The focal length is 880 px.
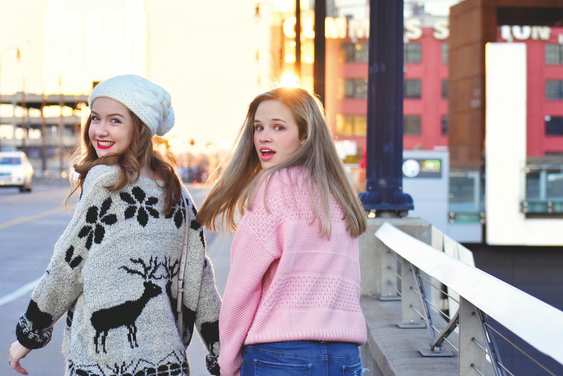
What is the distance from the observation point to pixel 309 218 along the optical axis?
2.83 m

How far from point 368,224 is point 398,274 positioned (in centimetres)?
51

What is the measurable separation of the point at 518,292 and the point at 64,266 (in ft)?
4.88

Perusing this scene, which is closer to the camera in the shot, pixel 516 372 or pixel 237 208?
pixel 237 208

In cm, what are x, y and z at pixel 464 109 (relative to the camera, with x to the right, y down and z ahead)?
(509, -219, 2465)

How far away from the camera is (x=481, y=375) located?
3674 millimetres

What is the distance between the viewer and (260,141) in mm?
3066

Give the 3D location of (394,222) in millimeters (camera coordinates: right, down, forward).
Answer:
(865, 263, 6793)

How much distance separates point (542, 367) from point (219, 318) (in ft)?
3.53

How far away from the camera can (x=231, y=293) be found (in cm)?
285

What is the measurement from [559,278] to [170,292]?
1951 centimetres

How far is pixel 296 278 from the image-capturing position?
9.18 feet

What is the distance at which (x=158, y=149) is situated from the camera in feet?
10.5

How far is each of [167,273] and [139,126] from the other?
1.73 ft

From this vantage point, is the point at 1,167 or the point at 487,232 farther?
the point at 1,167

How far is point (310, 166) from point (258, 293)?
0.46 meters

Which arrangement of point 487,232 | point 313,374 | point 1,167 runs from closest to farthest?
point 313,374 → point 487,232 → point 1,167

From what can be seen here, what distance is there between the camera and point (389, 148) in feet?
23.4

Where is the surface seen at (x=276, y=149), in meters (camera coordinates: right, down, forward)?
(-0.02, -0.13, 3.04)

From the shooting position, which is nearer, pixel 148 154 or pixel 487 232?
pixel 148 154

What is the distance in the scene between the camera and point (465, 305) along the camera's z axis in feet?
12.1

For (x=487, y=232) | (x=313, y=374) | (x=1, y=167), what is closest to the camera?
(x=313, y=374)

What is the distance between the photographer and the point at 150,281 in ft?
9.65
